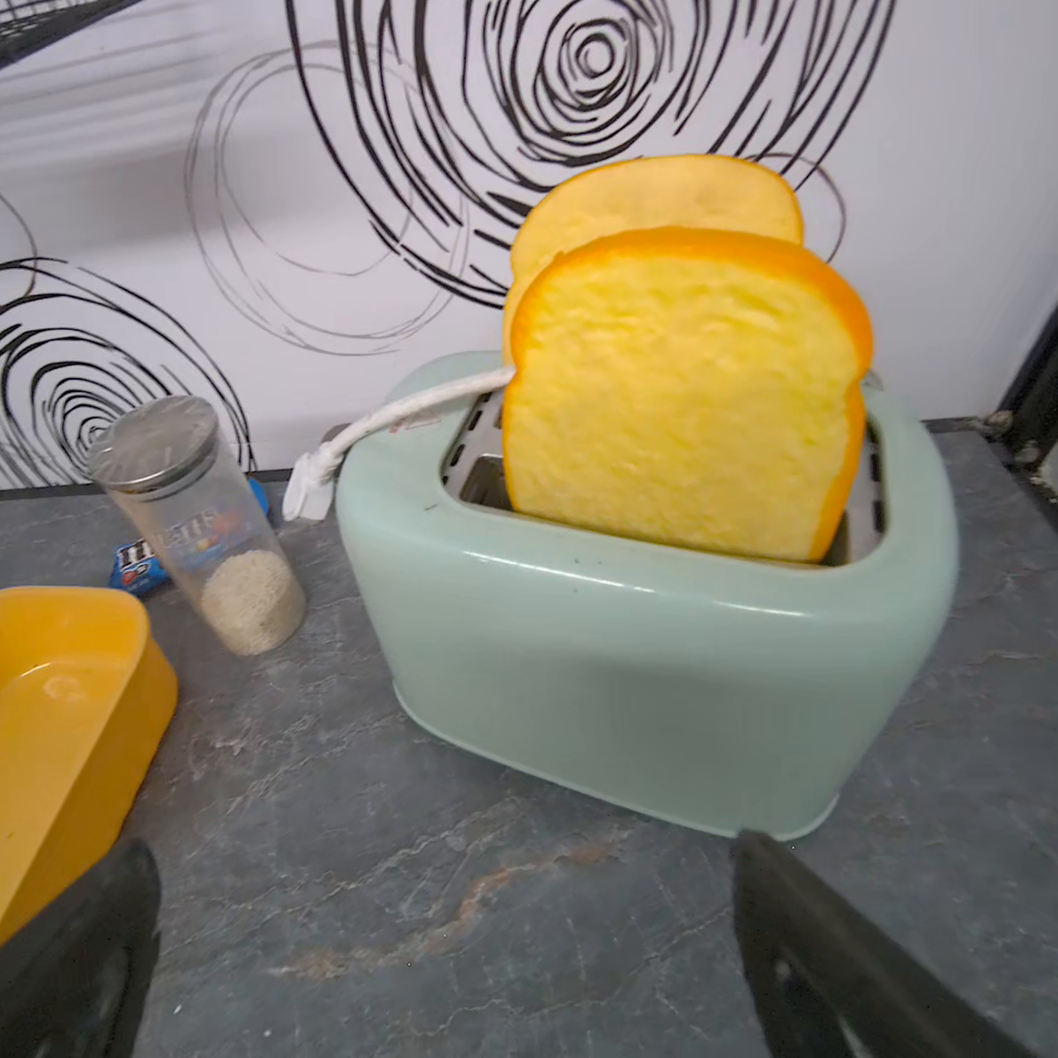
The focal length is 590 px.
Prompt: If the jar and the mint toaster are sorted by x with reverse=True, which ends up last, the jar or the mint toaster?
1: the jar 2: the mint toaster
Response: 1

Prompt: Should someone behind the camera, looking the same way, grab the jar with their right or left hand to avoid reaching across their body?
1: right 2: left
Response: 2

